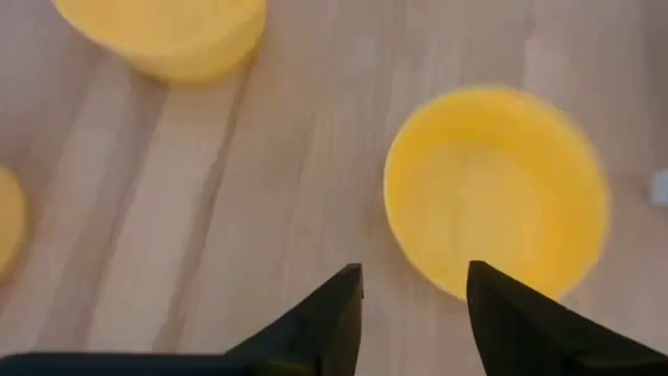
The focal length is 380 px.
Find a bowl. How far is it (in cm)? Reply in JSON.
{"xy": [496, 193], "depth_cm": 23.9}
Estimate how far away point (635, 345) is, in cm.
6.1
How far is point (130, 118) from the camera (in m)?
0.233
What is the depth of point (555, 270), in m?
0.204
